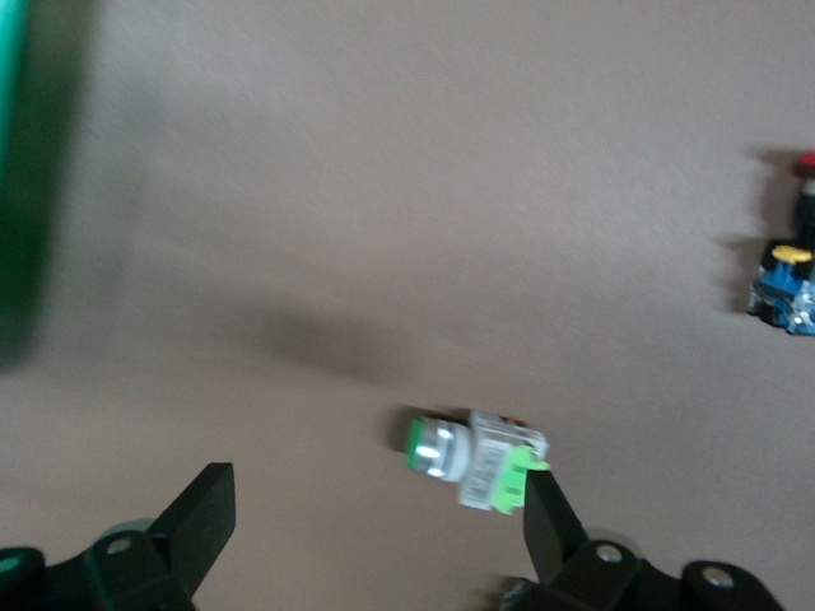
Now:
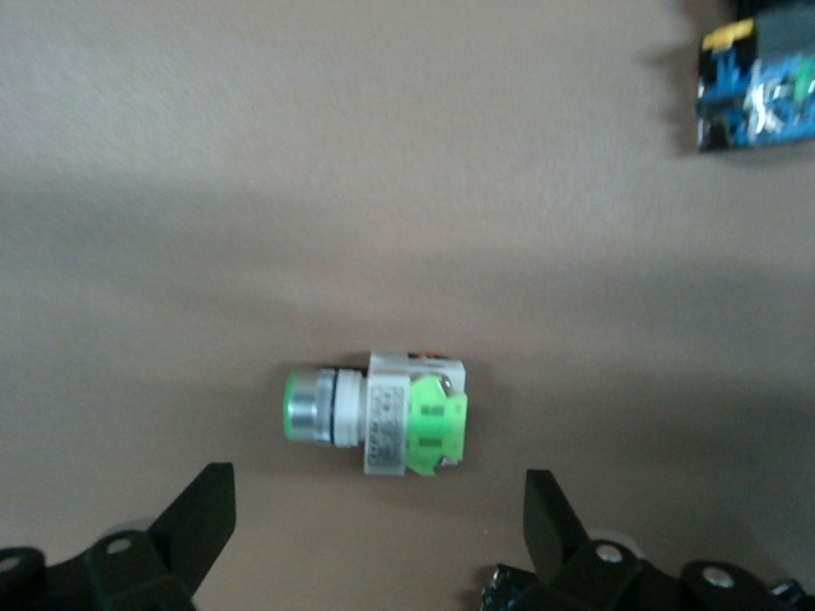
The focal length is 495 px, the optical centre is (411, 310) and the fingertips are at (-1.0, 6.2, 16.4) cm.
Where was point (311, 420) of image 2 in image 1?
[432, 461]
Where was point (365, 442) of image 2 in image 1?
[465, 481]
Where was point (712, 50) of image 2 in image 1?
[777, 254]
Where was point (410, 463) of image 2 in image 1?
[495, 503]
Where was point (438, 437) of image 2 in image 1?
[520, 488]
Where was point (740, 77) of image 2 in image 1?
[793, 282]
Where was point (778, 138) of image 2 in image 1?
[809, 331]
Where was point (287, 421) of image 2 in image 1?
[412, 458]
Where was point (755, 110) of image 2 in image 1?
[799, 310]
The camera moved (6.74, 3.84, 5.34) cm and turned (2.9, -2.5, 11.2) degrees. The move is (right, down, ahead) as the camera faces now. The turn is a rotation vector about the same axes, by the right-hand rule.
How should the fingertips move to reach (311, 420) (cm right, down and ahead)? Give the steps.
In image 1: (432, 461)
Lens distortion: small
Without the rotation = (432, 461) rotated by (-2.9, 2.5, -11.2) degrees = (486, 480)
Shift in x = 486 − 311 = 175 px
Pixels from centre = 486 − 411 = 75 px
Depth = (focal length × move right − pixels from centre × move ahead) / shift = (495 × 6.74 − 75 × 5.34) / 175 = (3336.3 − 400.5) / 175 = 2935.8 / 175 = 16.8 cm
Right of the camera = (x − centre x) × depth / focal length = (311 − 411) × 16.8 / 495 = -3.4 cm
Down from the camera = (y − centre y) × depth / focal length = (420 − 310) × 16.8 / 495 = 3.7 cm
From the fingertips = (right, down, depth) − fingertips = (-3.4, 3.7, 16.8) − (-1.0, 6.2, 16.4) = (-2.4, -2.5, 0.4) cm
Would closing now pinch that exact spot? no
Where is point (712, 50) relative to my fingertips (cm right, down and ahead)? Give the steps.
In image 1: (777, 254)
Lens distortion: small
Without the rotation = (777, 254) rotated by (-2.9, 2.5, -11.2) degrees = (792, 204)
Shift in y = 204 − 50 = 154 px
Pixels from centre = 204 − 310 = -106 px
Depth = (focal length × move down − pixels from centre × move ahead) / shift = (495 × 3.84 − (-106) × 5.34) / 154 = (1900.8 − (-566.04)) / 154 = 2466.84 / 154 = 16.0 cm
Right of the camera = (x − centre x) × depth / focal length = (712 − 411) × 16.0 / 495 = 9.7 cm
Down from the camera = (y − centre y) × depth / focal length = (50 − 310) × 16.0 / 495 = -8.4 cm
From the fingertips = (right, down, depth) − fingertips = (9.7, -8.4, 16.0) − (-1.0, 6.2, 16.4) = (10.7, -14.6, -0.4) cm
Would closing now pinch that exact spot? no
